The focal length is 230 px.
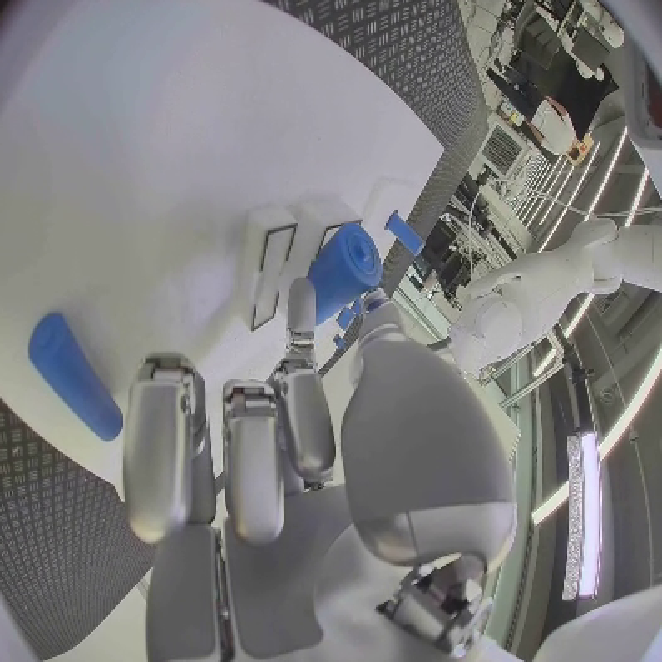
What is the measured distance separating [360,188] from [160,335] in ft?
0.471

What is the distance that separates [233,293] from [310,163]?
66mm

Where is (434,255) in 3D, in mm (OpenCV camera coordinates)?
(794, -477, 1589)

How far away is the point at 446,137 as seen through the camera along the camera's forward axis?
0.223 m

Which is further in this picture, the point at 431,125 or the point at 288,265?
the point at 431,125

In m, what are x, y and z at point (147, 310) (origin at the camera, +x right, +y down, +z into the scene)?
(-0.073, -0.008, 0.072)

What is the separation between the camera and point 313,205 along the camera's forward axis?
11.8 cm

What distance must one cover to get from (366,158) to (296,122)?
0.230 ft

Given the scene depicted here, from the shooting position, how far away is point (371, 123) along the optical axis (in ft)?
0.377

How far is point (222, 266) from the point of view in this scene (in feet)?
0.314

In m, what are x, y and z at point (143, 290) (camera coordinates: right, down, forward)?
(-0.069, -0.014, 0.066)

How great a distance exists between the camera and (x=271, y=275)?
4.42 inches

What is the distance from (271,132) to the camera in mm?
74

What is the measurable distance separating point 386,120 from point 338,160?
0.048 m

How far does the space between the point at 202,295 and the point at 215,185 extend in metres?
0.042

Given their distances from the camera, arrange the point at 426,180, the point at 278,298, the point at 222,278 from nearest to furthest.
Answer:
the point at 222,278 < the point at 278,298 < the point at 426,180

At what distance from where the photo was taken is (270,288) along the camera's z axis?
0.118 metres

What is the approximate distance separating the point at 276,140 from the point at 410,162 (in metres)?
0.161

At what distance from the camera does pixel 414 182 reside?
0.751 feet

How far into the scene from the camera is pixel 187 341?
0.101 metres

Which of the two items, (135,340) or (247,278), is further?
(247,278)

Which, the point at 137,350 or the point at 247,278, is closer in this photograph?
the point at 137,350

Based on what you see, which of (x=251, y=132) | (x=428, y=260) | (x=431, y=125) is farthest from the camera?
(x=428, y=260)
